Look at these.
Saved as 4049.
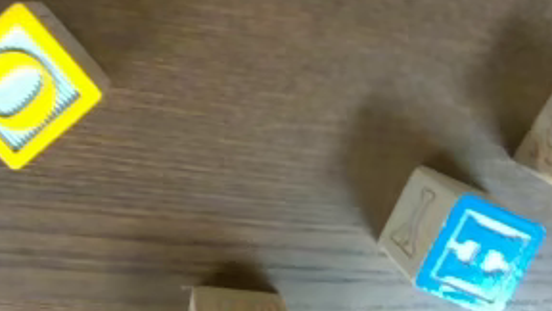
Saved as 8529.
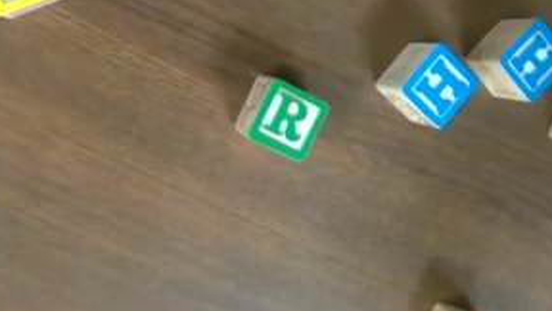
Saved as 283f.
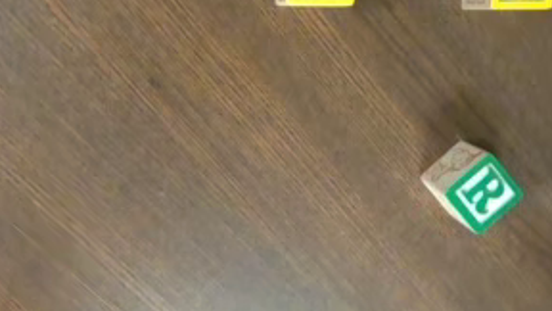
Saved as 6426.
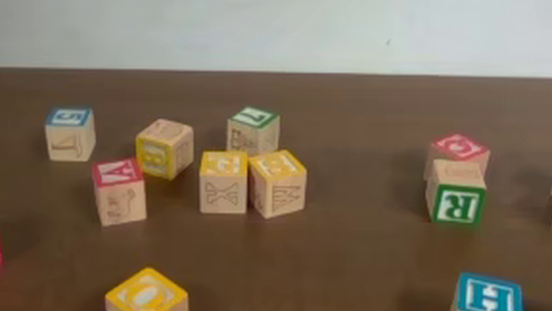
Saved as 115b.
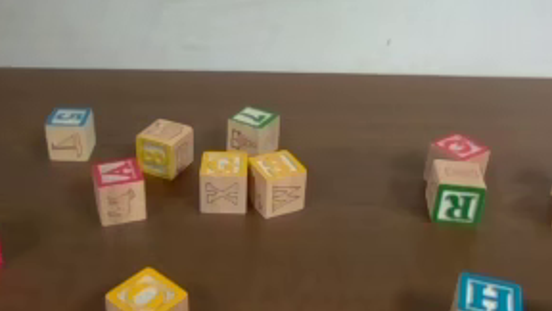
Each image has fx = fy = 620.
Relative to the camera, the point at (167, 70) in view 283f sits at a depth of 301 mm.
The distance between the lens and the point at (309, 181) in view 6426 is 459 mm.
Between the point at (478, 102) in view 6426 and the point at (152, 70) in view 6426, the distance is 312 mm.
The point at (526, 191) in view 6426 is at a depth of 461 mm.
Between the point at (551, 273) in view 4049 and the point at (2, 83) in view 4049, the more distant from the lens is the point at (551, 273) in view 4049.
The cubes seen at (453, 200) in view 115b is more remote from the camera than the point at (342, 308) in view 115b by 64 mm.
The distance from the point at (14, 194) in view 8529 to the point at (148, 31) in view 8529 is 101 mm.
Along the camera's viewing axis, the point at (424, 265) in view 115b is 383 mm out.
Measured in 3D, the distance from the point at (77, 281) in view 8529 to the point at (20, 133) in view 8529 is 79 mm.
